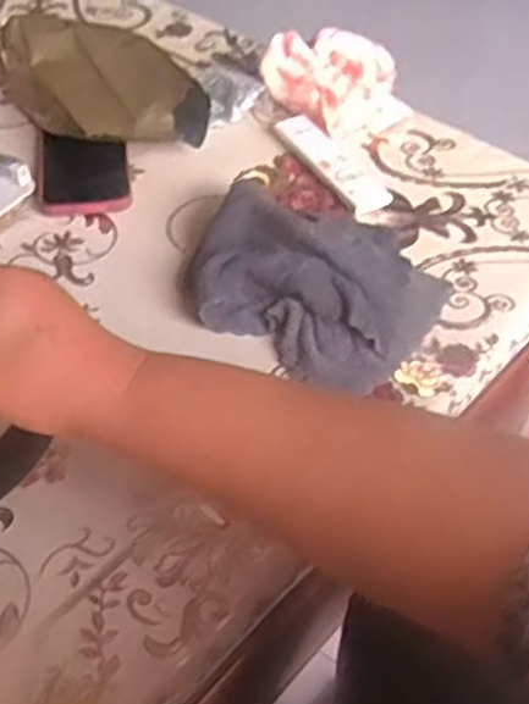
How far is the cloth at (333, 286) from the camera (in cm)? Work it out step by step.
Edge pixels: (203, 235), (421, 343)
Actual span ≈ 18.8 cm
Span in pixels = √((421 − 203)² + (343 − 235)²) = 243 px
Focal length ≈ 790 px
Depth = focal length × actual span / span in pixels = 790 × 18.8 / 243 = 61.1 cm
